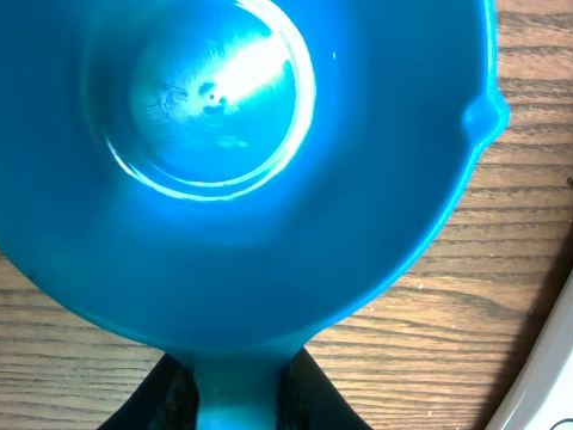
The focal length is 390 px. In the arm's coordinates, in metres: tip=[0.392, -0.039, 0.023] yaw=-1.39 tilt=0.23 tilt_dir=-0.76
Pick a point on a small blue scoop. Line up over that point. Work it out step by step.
Small blue scoop: pixel (209, 153)
Where the gripper would land: (239, 353)
Gap right in the image ≈ -0.003 m
Gap up in the image ≈ 0.044 m
Image right, in the arm's axes = (cos(yaw), sin(yaw)) = (cos(-1.39), sin(-1.39)) = (0.180, -0.984)
Image up, in the arm's axes = (-sin(yaw), cos(yaw)) = (0.984, 0.180)
Move = gap right × image right + gap up × image up = -0.003 × (0.180, -0.984) + 0.044 × (0.984, 0.180) = (0.043, 0.011) m
Goal = tip + move = (0.392, -0.039) + (0.043, 0.011) = (0.435, -0.028) m
Length of the move = √(0.043² + 0.011²) = 0.044 m
Lined up before the move (within 0.02 m)? 0.044 ≥ 0.02, so no
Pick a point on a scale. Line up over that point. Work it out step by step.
Scale: pixel (567, 392)
Where the gripper would land: (239, 353)
Gap right in the image ≈ 0.124 m
Gap up in the image ≈ -0.043 m
Image right, in the arm's axes = (cos(yaw), sin(yaw)) = (cos(-1.39), sin(-1.39)) = (0.180, -0.984)
Image up, in the arm's axes = (-sin(yaw), cos(yaw)) = (0.984, 0.180)
Move = gap right × image right + gap up × image up = 0.124 × (0.180, -0.984) + (-0.043) × (0.984, 0.180) = (-0.020, -0.130) m
Goal = tip + move = (0.392, -0.039) + (-0.020, -0.130) = (0.372, -0.169) m
Length of the move = √((-0.020)² + (-0.130)²) = 0.132 m
Lined up before the move (within 0.02 m)? 0.132 ≥ 0.02, so no
